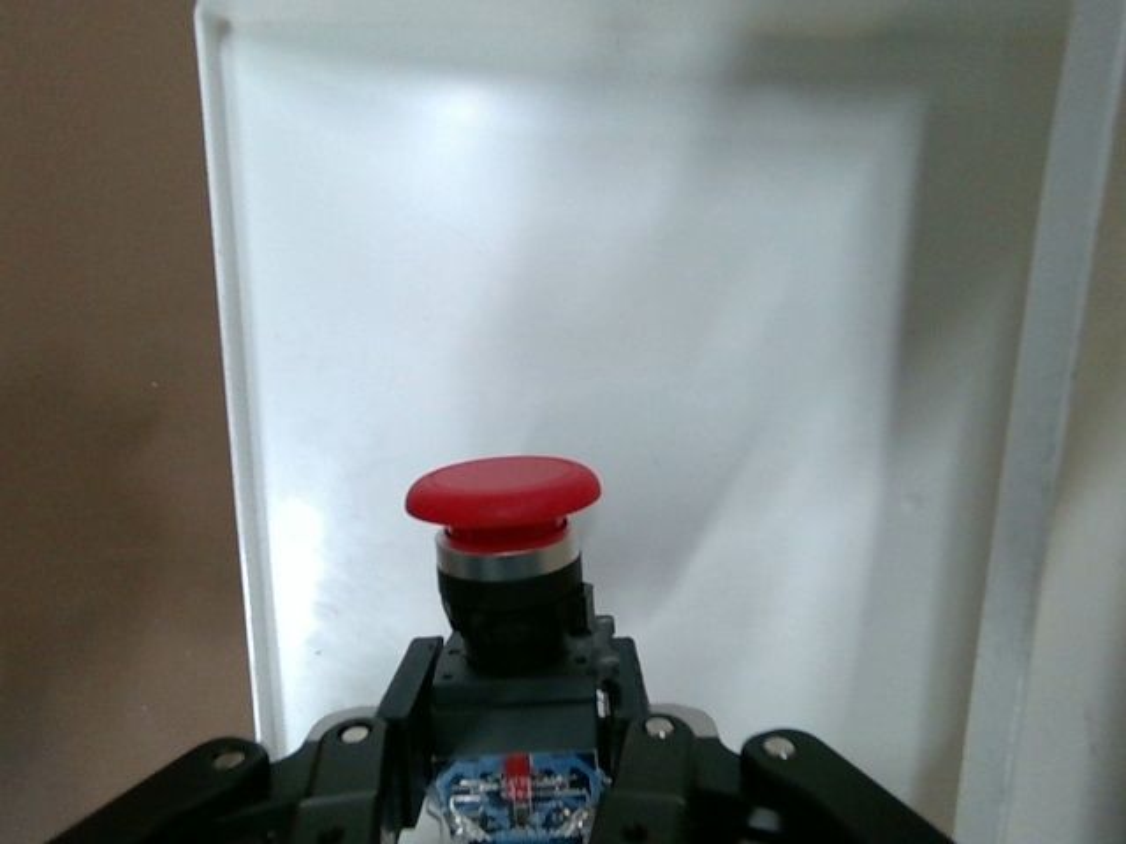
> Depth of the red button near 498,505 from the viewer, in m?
Approx. 0.132 meters.
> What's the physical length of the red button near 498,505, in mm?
Approx. 37 millimeters.
